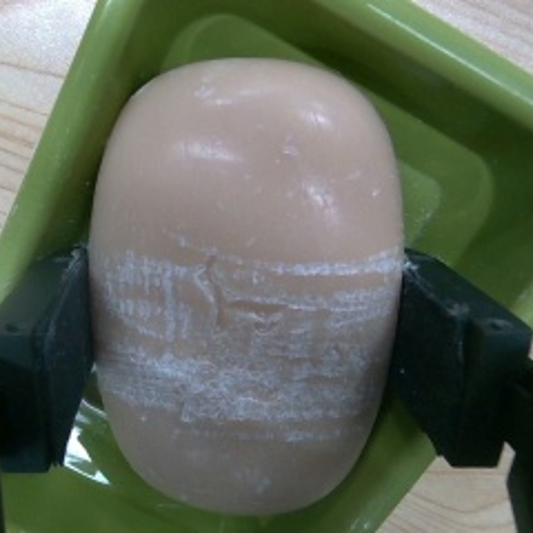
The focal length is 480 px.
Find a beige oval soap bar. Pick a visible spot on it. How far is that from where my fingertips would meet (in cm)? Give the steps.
Where the fingertips would meet: at (243, 303), depth ≈ 11.2 cm
Beige oval soap bar: at (247, 238), depth ≈ 7.4 cm
Forward = object depth - fingertip depth = 7.4 - 11.2 = -3.8 cm
Right of the fingertips ≈ -0.2 cm
Down from the fingertips ≈ -1.3 cm
Distance = √(forward² + right² + down²) = √((-3.8)² + (-0.2)² + (-1.3)²) = 4.0 cm
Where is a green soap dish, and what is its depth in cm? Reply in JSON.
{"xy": [503, 149], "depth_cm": 8.6}
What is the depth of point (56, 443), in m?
0.07
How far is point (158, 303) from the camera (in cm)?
8.0
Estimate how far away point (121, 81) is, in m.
0.08
